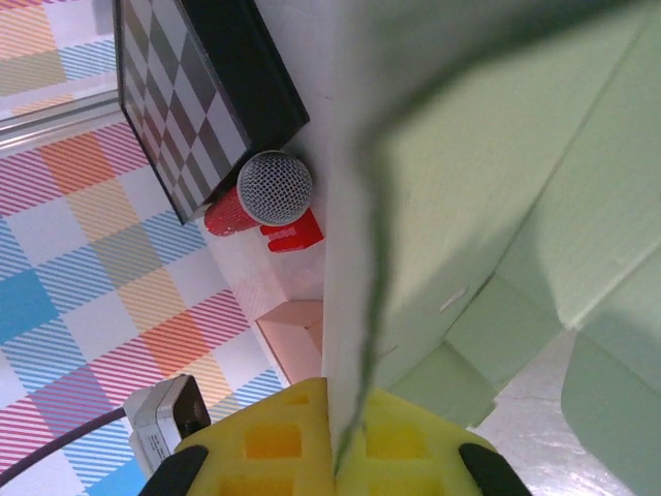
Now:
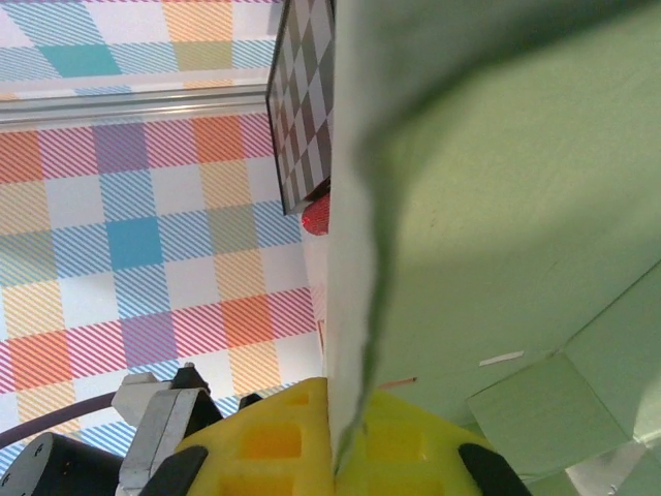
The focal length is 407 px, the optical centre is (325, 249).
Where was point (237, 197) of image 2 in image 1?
[121, 220]
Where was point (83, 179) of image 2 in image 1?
out of view
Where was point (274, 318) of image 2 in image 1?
[204, 331]
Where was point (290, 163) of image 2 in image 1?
[174, 170]
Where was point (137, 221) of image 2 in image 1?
[10, 280]
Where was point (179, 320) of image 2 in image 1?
[101, 370]
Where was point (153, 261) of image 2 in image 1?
[47, 318]
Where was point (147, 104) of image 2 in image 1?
out of view
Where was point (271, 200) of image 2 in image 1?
[161, 213]
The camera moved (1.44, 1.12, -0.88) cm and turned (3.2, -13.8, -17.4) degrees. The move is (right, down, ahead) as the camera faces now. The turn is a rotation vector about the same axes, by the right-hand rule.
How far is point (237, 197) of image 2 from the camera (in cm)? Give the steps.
Same point in image 1: (121, 220)
Lens distortion: small
Corrected for the turn = (121, 220) rotated by (-3.2, 13.8, 17.4) degrees = (245, 203)
Parallax in x = 245 - 237 = 8 px, too small to triangulate
Depth ≈ 76.9 cm
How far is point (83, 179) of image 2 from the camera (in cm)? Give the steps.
Same point in image 1: out of view, so can't triangulate
Depth ≈ 71.2 cm
